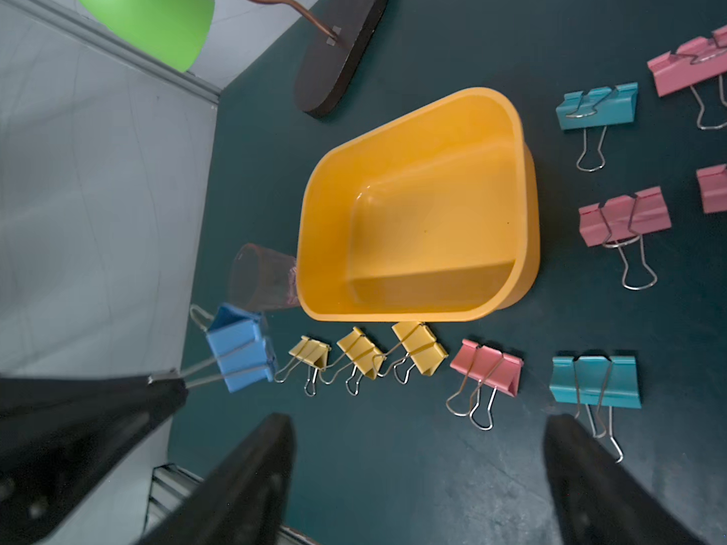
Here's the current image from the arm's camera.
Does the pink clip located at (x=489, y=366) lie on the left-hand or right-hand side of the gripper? right
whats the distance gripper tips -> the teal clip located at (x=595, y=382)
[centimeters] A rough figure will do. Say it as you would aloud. eighteen centimetres
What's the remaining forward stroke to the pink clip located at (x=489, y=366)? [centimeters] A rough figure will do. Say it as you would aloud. fourteen centimetres
